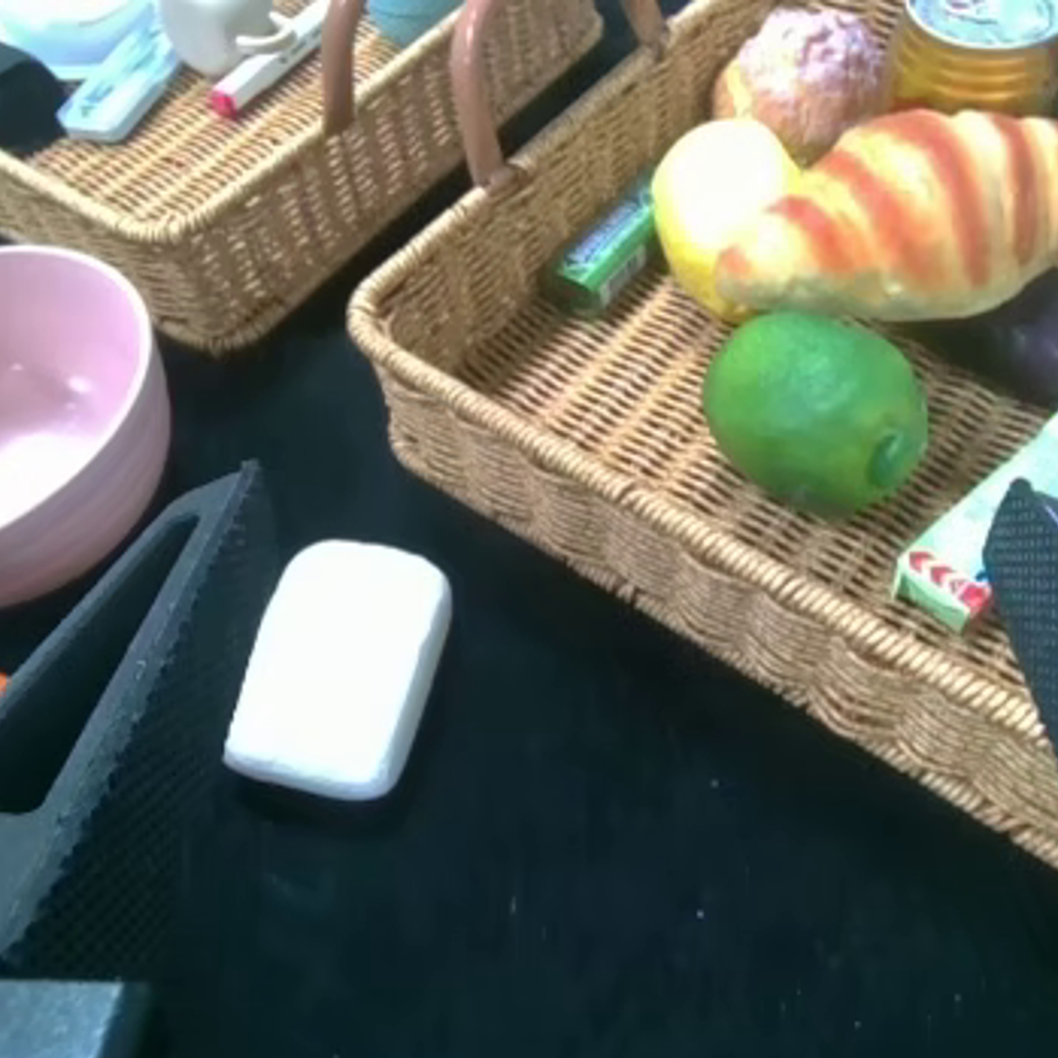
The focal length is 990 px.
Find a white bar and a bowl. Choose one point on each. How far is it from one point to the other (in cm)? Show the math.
White bar: pixel (338, 668), depth ~ 32.4 cm
Bowl: pixel (4, 410), depth ~ 40.1 cm
Difference across the image ~ 18.2 cm
Depth difference = 40.1 - 32.4 = 7.7 cm
Straight-line distance = sqrt(difference across the image**2 + depth difference**2) = sqrt(18.2**2 + 7.7**2) = 19.8 cm
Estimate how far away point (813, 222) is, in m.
0.325
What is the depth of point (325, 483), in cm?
39.3
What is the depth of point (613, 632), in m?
0.348
